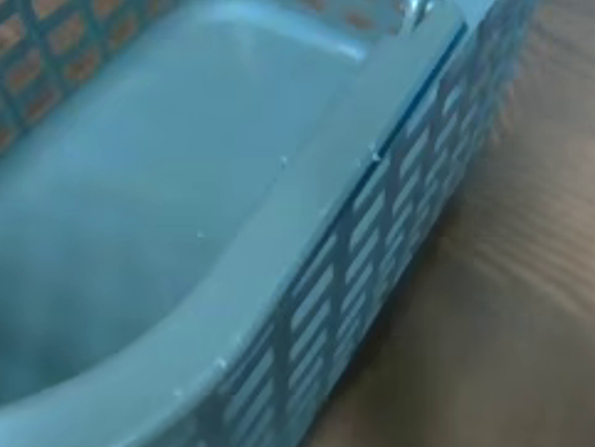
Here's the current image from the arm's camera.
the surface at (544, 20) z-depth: 62.0 centimeters
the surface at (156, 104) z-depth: 54.7 centimeters
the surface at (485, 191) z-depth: 52.1 centimeters
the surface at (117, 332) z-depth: 45.1 centimeters
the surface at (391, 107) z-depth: 19.5 centimeters
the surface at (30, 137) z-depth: 52.0 centimeters
